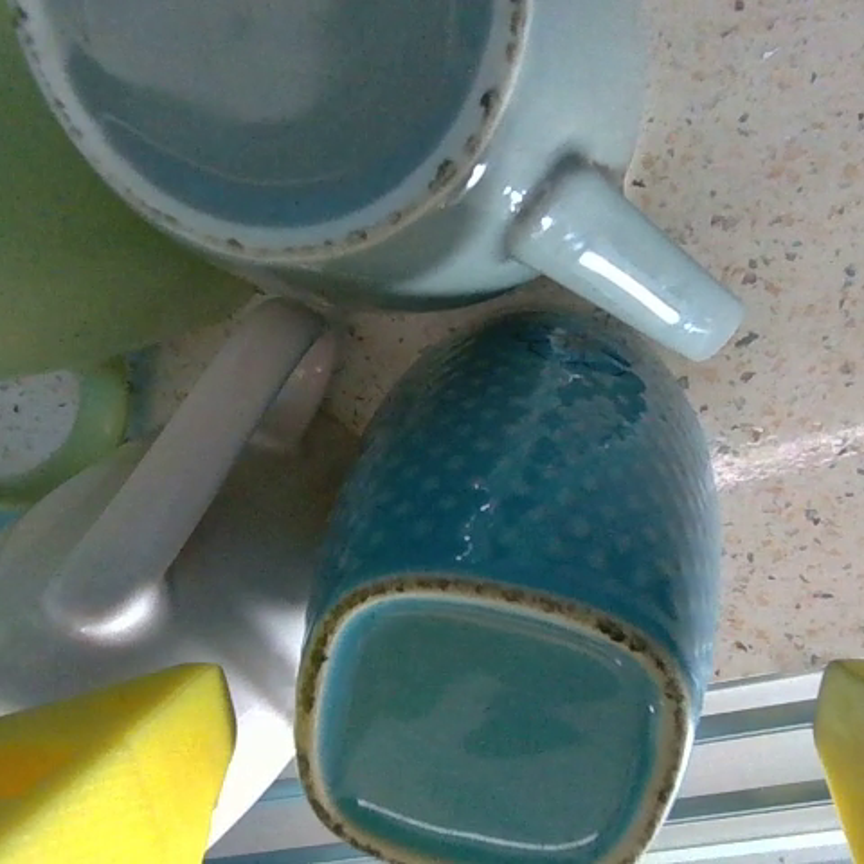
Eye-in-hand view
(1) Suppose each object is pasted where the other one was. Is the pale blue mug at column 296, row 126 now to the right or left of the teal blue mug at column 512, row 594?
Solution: right
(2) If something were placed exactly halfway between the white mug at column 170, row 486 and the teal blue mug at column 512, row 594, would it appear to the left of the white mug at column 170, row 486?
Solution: no
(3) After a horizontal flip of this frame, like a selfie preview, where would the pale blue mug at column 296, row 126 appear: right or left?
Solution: right
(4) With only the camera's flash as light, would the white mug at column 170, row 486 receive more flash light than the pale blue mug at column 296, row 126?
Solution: no
